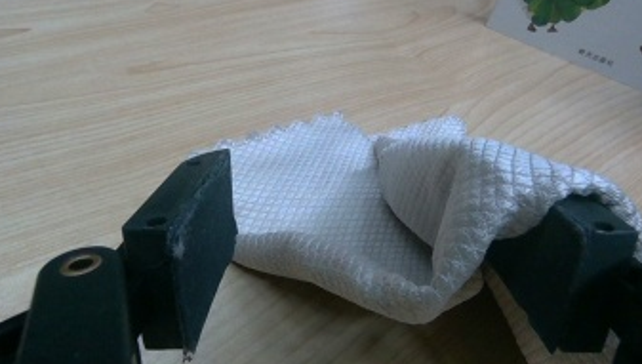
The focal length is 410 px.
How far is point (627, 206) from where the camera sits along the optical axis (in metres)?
0.079

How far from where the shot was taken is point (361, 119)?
0.720 feet

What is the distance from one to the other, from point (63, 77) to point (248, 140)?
9.9 centimetres

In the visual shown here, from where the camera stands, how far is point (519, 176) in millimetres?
84

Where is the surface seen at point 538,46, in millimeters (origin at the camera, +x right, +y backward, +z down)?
(168, -315, -105)

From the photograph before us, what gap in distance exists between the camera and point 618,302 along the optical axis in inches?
2.74

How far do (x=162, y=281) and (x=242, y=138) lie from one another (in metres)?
0.127

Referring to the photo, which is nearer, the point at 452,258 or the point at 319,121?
the point at 452,258

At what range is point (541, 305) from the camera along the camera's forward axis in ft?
0.259

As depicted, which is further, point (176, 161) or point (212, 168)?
point (176, 161)

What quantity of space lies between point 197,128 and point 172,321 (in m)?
0.134

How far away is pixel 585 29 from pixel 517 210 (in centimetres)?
28.5

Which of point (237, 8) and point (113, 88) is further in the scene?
point (237, 8)

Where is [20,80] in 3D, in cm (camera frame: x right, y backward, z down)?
(-14.2, -19.2, -4.8)

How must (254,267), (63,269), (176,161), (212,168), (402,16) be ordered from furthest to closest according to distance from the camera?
(402,16) → (176,161) → (254,267) → (212,168) → (63,269)

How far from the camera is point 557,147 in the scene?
0.236 m

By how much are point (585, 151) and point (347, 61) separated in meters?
0.149

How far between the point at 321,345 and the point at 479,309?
0.064m

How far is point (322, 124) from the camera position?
20.3 cm

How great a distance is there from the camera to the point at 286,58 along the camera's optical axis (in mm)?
243

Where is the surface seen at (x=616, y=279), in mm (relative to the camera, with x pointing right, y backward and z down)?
(50, -70, 16)

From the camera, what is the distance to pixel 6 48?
204 mm

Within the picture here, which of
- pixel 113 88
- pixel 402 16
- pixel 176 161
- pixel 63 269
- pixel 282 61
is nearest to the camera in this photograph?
pixel 63 269
